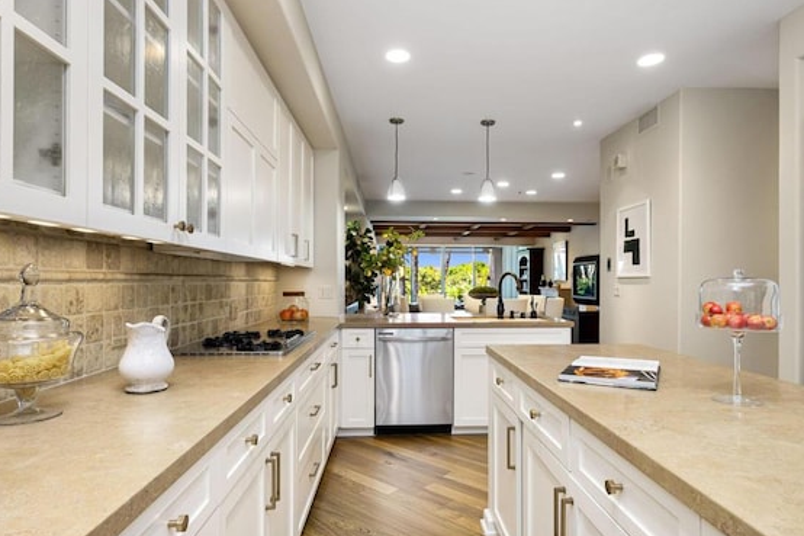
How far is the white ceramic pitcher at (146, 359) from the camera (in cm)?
128.7
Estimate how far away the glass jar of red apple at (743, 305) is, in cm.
129.5
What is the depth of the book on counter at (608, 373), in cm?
149.6
